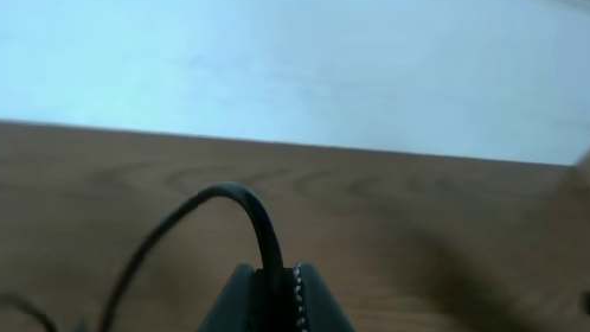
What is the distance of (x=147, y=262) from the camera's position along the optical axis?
1.532 feet

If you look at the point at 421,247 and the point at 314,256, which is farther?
the point at 421,247

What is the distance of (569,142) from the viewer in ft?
3.03

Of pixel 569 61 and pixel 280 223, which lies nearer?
pixel 280 223

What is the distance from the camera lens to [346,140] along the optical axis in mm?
736

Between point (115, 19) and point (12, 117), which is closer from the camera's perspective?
point (115, 19)

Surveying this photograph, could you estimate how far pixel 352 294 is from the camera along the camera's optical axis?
0.54 meters

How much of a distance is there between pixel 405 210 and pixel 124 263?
1.513ft

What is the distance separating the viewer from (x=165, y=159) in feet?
1.92

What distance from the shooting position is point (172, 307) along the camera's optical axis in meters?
0.44

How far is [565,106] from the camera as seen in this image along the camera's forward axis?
81.9 centimetres

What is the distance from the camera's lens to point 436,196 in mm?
743

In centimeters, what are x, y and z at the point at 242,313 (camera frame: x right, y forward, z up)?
(-0.9, 6.9, -2.6)

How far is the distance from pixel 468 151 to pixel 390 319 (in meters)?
0.47

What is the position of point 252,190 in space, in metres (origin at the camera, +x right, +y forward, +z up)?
(-0.067, 0.601, -0.037)

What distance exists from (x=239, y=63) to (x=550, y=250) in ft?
2.18

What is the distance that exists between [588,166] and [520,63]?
0.47 meters
